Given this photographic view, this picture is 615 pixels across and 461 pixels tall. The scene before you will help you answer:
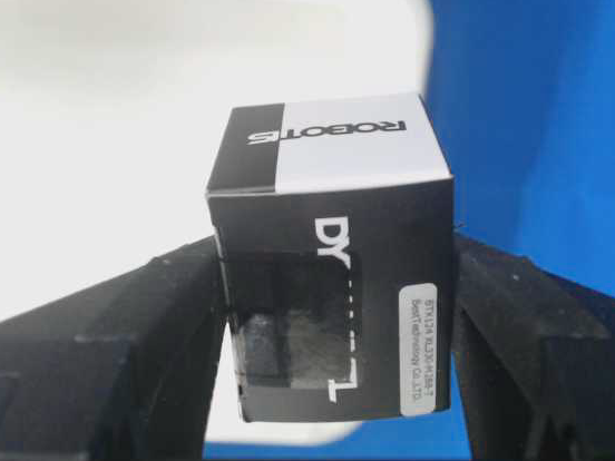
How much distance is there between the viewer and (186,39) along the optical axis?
0.964ft

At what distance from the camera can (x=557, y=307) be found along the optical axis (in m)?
0.106

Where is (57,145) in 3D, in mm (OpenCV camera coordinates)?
(-107, -37, 311)

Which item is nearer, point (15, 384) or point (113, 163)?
point (15, 384)

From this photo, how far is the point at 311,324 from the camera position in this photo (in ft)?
0.474

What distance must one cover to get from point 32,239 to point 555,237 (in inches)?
9.43

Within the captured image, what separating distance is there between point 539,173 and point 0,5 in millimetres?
235

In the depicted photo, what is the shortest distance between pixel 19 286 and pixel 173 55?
135mm

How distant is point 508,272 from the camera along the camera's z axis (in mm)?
125

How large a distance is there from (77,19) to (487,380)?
23.2 cm

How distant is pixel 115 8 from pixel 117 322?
0.220m

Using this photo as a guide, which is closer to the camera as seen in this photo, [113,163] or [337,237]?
[337,237]

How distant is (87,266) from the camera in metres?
0.337

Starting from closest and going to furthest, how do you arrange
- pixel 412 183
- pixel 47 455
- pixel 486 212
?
1. pixel 47 455
2. pixel 412 183
3. pixel 486 212

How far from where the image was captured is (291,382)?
0.506 feet

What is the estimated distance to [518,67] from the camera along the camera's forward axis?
30.0 centimetres

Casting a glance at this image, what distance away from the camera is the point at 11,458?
0.078 m

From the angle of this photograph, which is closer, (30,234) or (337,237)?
(337,237)

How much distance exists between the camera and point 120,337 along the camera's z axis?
9.3 cm

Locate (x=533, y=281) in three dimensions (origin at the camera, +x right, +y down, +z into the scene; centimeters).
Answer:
(3.7, 0.8, 11.9)

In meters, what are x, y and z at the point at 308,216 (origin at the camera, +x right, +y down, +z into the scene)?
(0.000, -0.003, 0.131)

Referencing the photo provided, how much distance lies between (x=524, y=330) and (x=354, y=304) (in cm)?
4.6

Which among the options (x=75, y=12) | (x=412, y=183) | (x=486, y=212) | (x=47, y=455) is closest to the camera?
(x=47, y=455)
